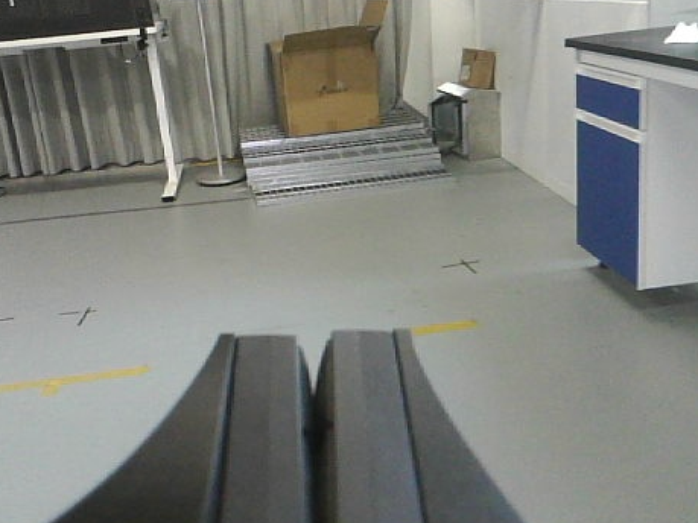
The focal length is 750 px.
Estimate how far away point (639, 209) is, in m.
2.071
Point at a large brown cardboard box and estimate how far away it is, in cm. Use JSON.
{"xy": [324, 67], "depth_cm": 378.2}
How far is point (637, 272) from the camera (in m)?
2.118
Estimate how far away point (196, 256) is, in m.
2.924
